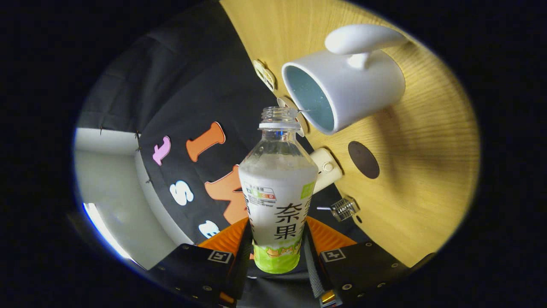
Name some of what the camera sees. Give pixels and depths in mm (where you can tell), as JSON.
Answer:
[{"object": "wooden counter", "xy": [427, 171]}, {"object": "bottle", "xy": [278, 201], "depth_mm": 86}, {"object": "dark round coaster", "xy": [364, 159], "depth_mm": 249}, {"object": "white cup", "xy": [341, 92], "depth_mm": 71}]

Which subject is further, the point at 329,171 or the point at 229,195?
the point at 229,195

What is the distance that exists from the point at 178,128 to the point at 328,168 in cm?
98.5

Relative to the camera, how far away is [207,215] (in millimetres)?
792

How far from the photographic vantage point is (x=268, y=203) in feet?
0.286

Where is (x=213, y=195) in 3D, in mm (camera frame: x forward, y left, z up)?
(763, 389, -250)

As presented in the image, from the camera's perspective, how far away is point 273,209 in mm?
89

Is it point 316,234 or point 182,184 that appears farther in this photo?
point 182,184

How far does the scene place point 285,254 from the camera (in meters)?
0.107

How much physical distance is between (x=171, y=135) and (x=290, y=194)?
3.606ft

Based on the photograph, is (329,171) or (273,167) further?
(329,171)

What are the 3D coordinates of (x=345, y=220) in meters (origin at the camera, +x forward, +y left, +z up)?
(0.679, -0.398, -0.408)

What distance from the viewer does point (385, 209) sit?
0.795 ft

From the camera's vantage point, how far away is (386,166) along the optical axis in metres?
0.183

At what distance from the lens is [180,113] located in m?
0.781

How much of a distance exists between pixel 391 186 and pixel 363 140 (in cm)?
11.4

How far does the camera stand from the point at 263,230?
100mm

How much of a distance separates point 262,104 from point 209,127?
13.89 inches
